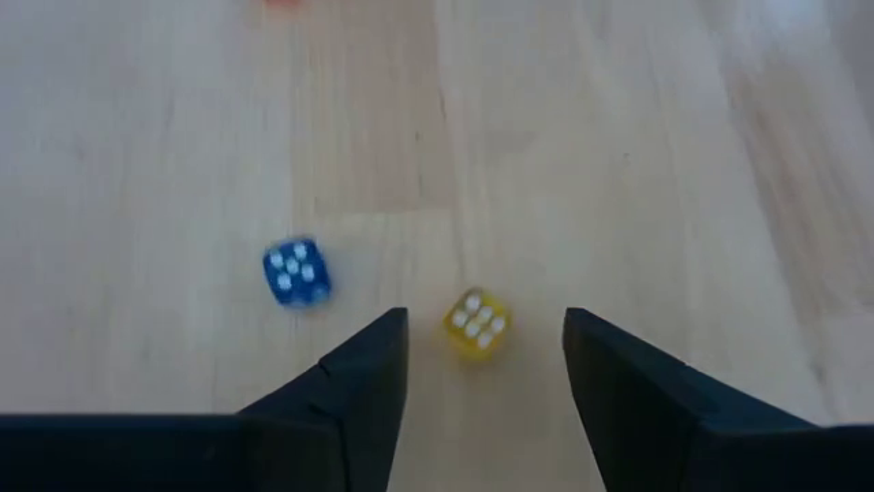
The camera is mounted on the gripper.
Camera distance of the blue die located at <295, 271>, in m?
It's about 0.112 m away.
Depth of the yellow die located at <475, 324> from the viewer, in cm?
It's about 11.3 cm away.
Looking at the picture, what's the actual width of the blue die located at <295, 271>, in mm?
Something like 15 mm.
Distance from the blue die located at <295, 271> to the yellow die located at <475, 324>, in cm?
Somewhere around 4.8 cm.
